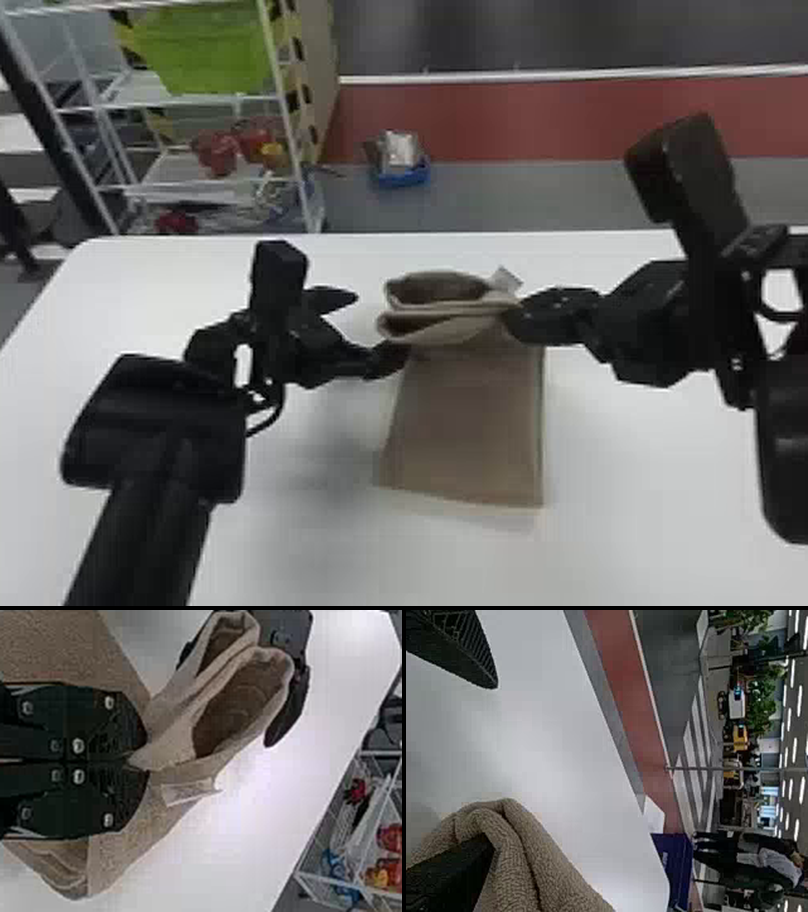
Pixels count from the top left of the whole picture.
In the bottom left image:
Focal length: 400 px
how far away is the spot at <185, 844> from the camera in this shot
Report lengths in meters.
0.45
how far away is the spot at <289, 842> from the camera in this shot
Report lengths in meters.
0.55
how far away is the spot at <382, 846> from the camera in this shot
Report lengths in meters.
1.51
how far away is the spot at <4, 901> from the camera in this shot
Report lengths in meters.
0.35
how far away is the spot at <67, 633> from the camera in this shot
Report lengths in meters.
0.37
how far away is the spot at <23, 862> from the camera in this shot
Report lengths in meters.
0.36
